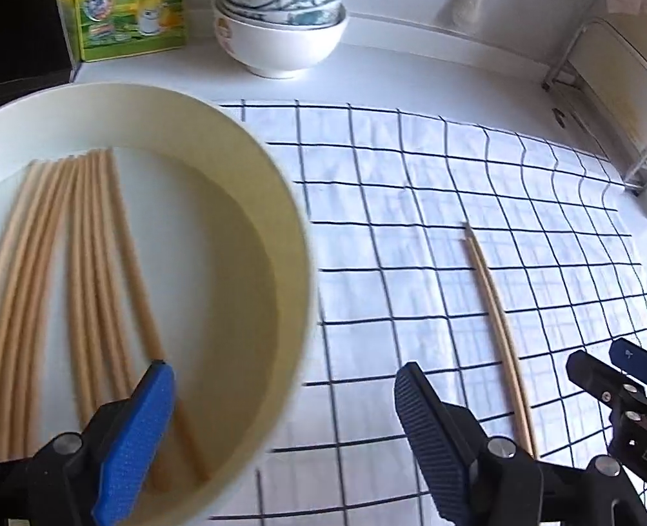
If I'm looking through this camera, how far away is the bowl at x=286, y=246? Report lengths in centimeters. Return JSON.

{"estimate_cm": 20.9}

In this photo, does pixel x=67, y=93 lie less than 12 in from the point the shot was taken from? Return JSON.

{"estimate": true}

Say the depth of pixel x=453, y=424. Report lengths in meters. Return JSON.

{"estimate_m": 0.085}

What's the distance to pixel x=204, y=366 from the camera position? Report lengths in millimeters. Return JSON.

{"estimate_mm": 198}

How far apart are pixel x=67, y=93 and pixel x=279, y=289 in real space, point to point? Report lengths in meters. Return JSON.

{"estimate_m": 0.200}

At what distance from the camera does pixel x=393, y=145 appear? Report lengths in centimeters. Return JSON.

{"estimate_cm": 34.0}

